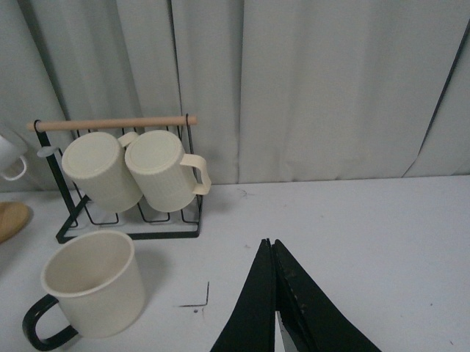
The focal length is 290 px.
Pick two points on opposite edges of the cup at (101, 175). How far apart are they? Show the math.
True size ≈ 10.9 cm
Edge pixels: (98, 132), (104, 209)
Size in the image = √((104 − 98)² + (209 − 132)²) = 77 px
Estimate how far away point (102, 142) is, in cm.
37.6
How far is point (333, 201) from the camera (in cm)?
53.9
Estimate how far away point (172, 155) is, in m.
0.37
